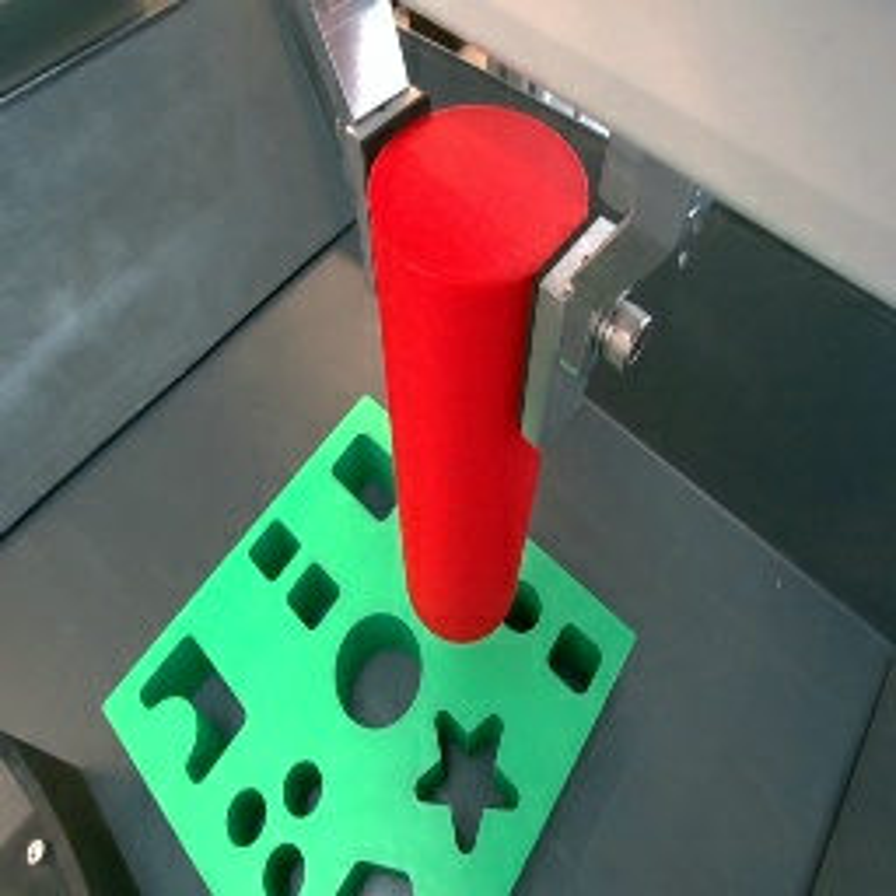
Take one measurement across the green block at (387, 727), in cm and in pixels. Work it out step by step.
Actual span ≈ 23.0 cm
Edge pixels: (210, 576), (529, 848)
Span in pixels = √((529 − 210)² + (848 − 576)²) = 419 px
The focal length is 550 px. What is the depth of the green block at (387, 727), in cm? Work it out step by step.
Distance = focal length × actual span / span in pixels = 550 × 23.0 / 419 = 30.2 cm
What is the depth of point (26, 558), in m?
0.42
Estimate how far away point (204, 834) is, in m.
0.29
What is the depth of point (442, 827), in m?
0.29
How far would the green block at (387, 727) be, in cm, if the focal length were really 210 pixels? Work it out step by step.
Distance = focal length × actual span / span in pixels = 210 × 23.0 / 419 = 11.5 cm
